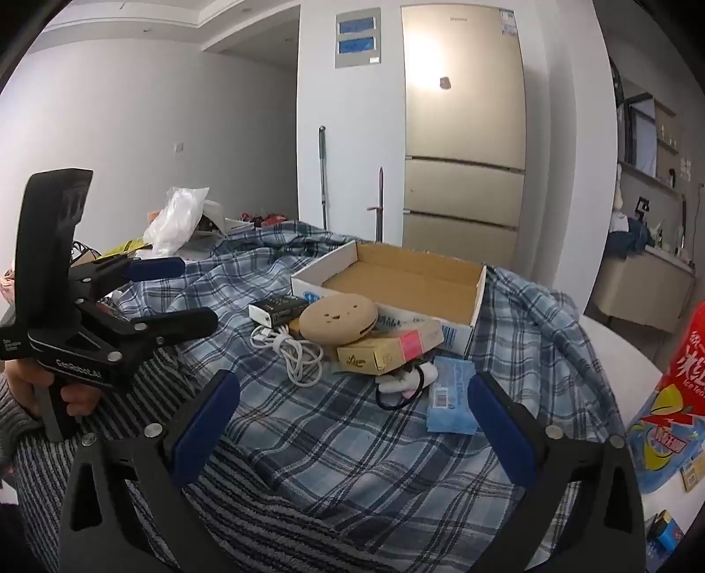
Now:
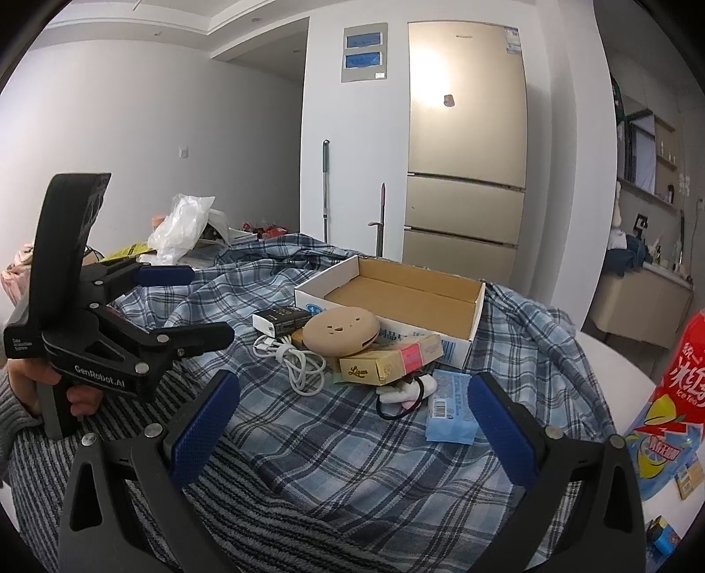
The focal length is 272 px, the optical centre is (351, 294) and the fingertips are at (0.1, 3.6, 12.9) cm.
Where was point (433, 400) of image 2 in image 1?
[434, 389]
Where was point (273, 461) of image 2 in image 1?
[271, 456]
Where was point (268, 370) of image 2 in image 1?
[265, 361]
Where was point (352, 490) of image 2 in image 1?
[351, 485]
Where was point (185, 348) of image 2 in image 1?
[165, 336]
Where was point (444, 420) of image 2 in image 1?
[445, 410]
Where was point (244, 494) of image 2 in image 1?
[241, 491]
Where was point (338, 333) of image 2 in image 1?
[335, 321]
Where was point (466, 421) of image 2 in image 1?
[467, 412]
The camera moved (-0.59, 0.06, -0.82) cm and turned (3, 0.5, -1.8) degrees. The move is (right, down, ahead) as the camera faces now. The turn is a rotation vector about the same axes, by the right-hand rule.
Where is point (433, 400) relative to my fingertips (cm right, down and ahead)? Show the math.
Match in image 1: (434, 389)
Lens distortion: small
Corrected for the turn = (434, 389) rotated by (-3, -0.5, 1.8) degrees = (430, 408)
Shift in y = 408 - 400 = 8 px, too small to triangulate
Estimated depth ≈ 21.5 cm
Right of the camera ≈ 7.1 cm
Down from the camera ≈ 9.2 cm
From the fingertips = (right, down, depth) - fingertips = (7.1, 9.2, 21.5) - (0.1, 3.6, 12.9) = (7.0, 5.6, 8.6) cm
Is that point where the fingertips would close? no
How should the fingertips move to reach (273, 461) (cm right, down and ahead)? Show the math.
Match in image 1: (271, 456)
Lens distortion: too large to triangulate
Estimated depth ≈ 16.7 cm
Right of the camera ≈ -5.7 cm
Down from the camera ≈ 12.3 cm
From the fingertips = (right, down, depth) - fingertips = (-5.7, 12.3, 16.7) - (0.1, 3.6, 12.9) = (-5.8, 8.7, 3.8) cm
Is that point where the fingertips would close? no
